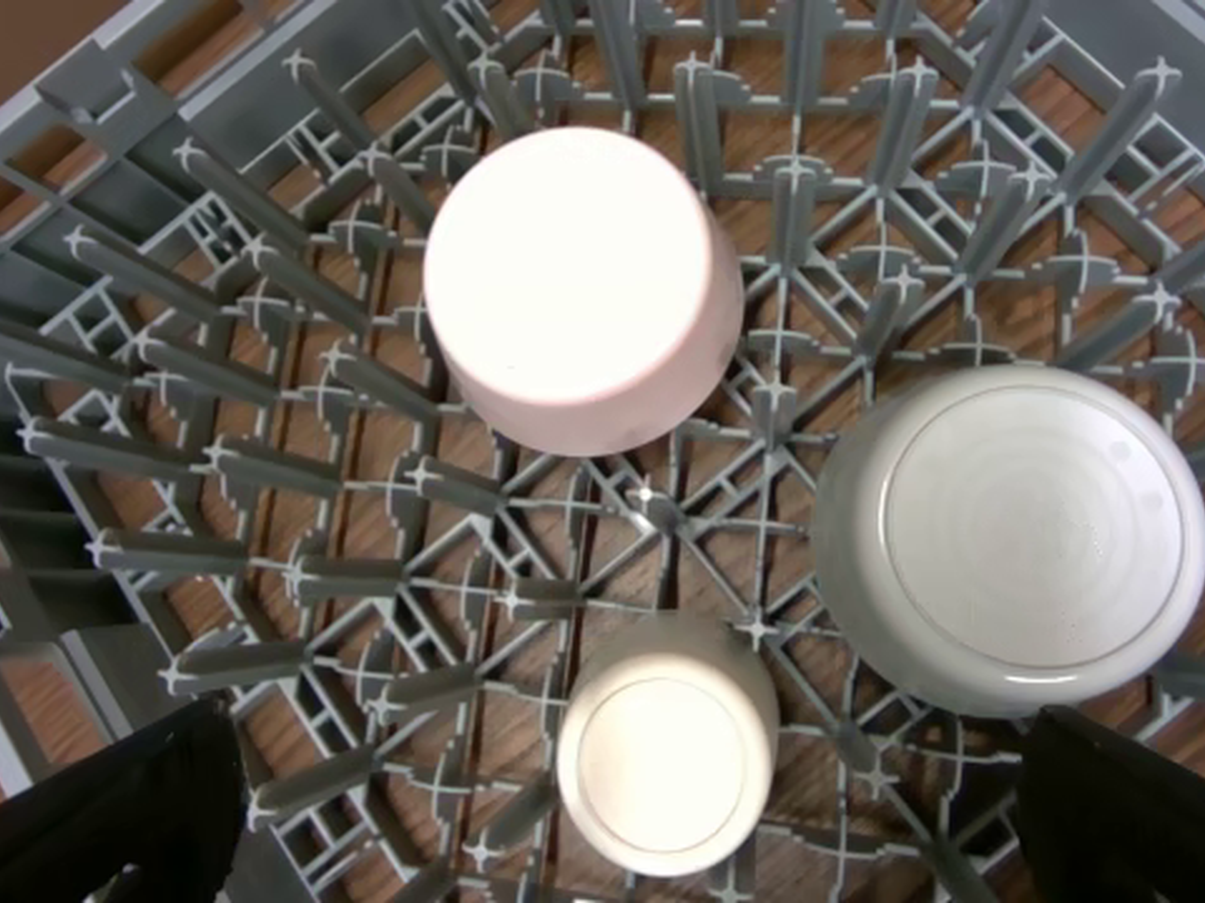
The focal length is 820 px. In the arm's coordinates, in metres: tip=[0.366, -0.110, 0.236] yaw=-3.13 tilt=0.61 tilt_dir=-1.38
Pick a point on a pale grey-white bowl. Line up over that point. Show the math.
Pale grey-white bowl: at (1012, 543)
Going straight down, the gripper lands at: (687, 658)
Error right in the image ≈ 0.091 m
Error up in the image ≈ 0.032 m
Image right, in the arm's axes = (cos(yaw), sin(yaw)) = (cos(-3.13), sin(-3.13)) = (-1.000, -0.012)
Image up, in the arm's axes = (-sin(yaw), cos(yaw)) = (0.012, -1.000)
Move = error right × image right + error up × image up = 0.091 × (-1.000, -0.012) + 0.032 × (0.012, -1.000) = (-0.091, -0.033) m
New position = tip + move = (0.366, -0.110) + (-0.091, -0.033) = (0.275, -0.143) m
Length of the move = √((-0.091)² + (-0.033)²) = 0.097 m
Already lined up (within 0.02 m)? 0.097 ≥ 0.02, so no
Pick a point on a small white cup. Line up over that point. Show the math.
Small white cup: at (666, 751)
Going straight down, the gripper lands at: (687, 658)
Error right in the image ≈ -0.005 m
Error up in the image ≈ -0.024 m
Image right, in the arm's axes = (cos(yaw), sin(yaw)) = (cos(-3.13), sin(-3.13)) = (-1.000, -0.012)
Image up, in the arm's axes = (-sin(yaw), cos(yaw)) = (0.012, -1.000)
Move = error right × image right + error up × image up = -0.005 × (-1.000, -0.012) + (-0.024) × (0.012, -1.000) = (0.005, 0.024) m
New position = tip + move = (0.366, -0.110) + (0.005, 0.024) = (0.371, -0.086) m
Length of the move = √(0.005² + 0.024²) = 0.025 m
Already lined up (within 0.02 m)? 0.025 ≥ 0.02, so no
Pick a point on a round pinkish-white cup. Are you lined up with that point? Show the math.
Round pinkish-white cup: at (581, 287)
Going straight down, the gripper lands at: (687, 658)
Error right in the image ≈ -0.036 m
Error up in the image ≈ 0.116 m
Image right, in the arm's axes = (cos(yaw), sin(yaw)) = (cos(-3.13), sin(-3.13)) = (-1.000, -0.012)
Image up, in the arm's axes = (-sin(yaw), cos(yaw)) = (0.012, -1.000)
Move = error right × image right + error up × image up = -0.036 × (-1.000, -0.012) + 0.116 × (0.012, -1.000) = (0.037, -0.116) m
New position = tip + move = (0.366, -0.110) + (0.037, -0.116) = (0.403, -0.226) m
Length of the move = √(0.037² + (-0.116)²) = 0.122 m
Lined up (within 0.02 m)? 0.122 ≥ 0.02, so no
